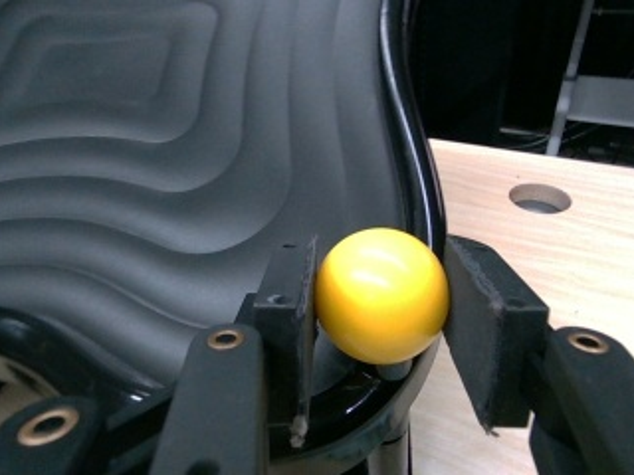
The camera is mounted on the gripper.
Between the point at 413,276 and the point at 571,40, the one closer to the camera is the point at 413,276.
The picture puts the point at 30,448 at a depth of 0.05 meters.
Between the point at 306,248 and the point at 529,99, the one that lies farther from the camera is the point at 529,99.
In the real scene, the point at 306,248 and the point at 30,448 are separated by 0.06 meters, point to point.
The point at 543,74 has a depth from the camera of 1.36 meters.
